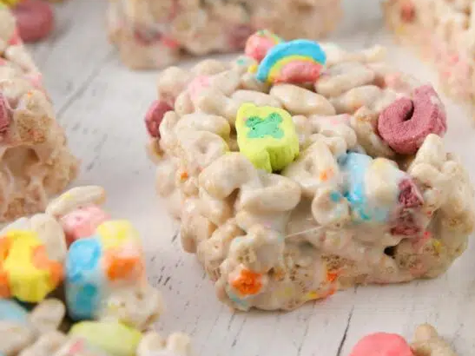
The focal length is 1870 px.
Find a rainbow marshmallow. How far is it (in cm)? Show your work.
Position in the image: (293, 62)
Edge pixels: (256, 72), (325, 55)
Span in pixels = √((325 - 256)² + (72 - 55)²) = 71 px
True span ≈ 1.5 cm
Distance = focal length × true span / span in pixels = 1870 × 1.5 / 71 = 39.5 cm
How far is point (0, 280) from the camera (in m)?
0.34
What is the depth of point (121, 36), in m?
0.44
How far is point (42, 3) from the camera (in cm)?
45.6
